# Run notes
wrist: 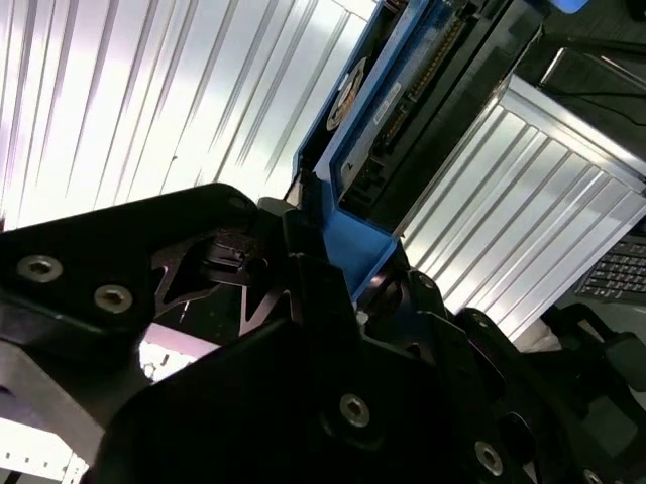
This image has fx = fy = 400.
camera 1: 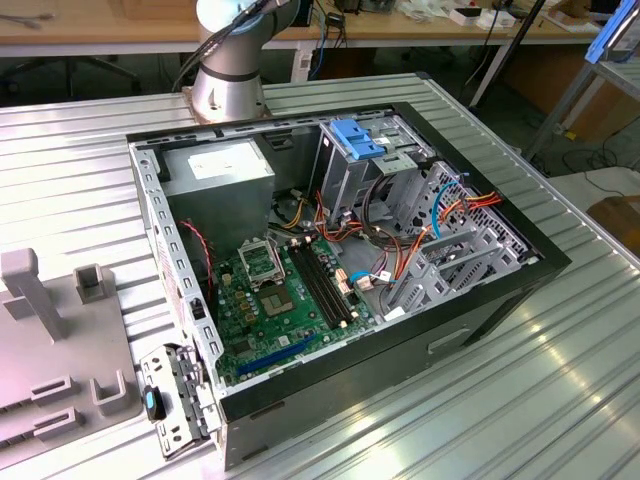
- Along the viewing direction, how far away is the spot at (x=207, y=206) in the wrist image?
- 10.1 centimetres
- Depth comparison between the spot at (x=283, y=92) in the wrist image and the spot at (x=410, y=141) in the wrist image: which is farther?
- The spot at (x=283, y=92) in the wrist image
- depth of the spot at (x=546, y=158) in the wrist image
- 54.5 centimetres
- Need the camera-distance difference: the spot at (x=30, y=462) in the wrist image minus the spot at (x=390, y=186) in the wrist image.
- 78.6 centimetres
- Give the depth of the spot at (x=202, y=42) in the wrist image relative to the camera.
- 46.4 centimetres
